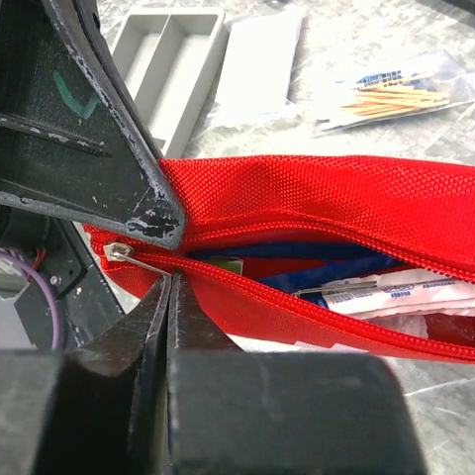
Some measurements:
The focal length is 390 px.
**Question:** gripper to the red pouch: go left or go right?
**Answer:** Going by the photo, right.

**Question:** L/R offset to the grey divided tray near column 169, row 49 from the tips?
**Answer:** Looks like 1.7 centimetres to the left.

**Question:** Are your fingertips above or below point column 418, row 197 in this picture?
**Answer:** The fingertips appear below point column 418, row 197 in the picture.

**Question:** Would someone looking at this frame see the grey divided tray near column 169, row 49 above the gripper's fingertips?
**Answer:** Yes.

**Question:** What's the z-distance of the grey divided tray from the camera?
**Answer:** Its depth is about 44.3 centimetres.

